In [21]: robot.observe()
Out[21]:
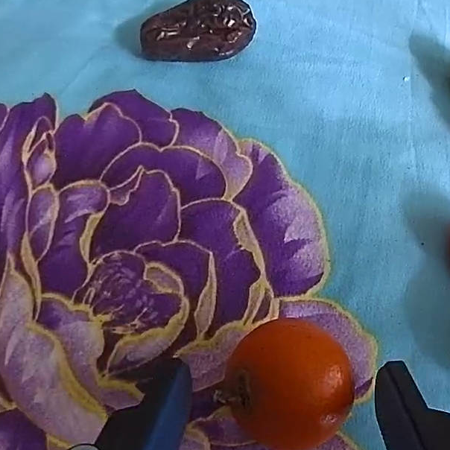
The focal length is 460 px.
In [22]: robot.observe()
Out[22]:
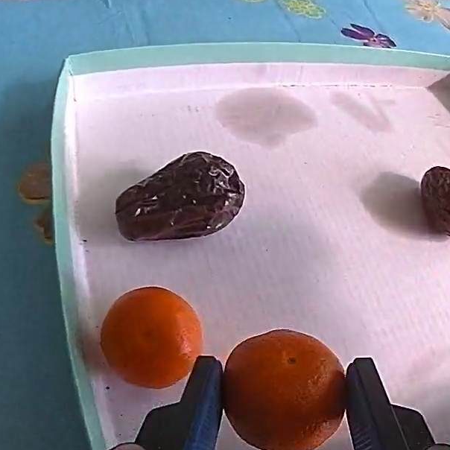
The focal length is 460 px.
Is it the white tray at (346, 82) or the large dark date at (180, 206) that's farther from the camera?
the white tray
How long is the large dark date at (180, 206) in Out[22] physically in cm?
about 5.4 cm
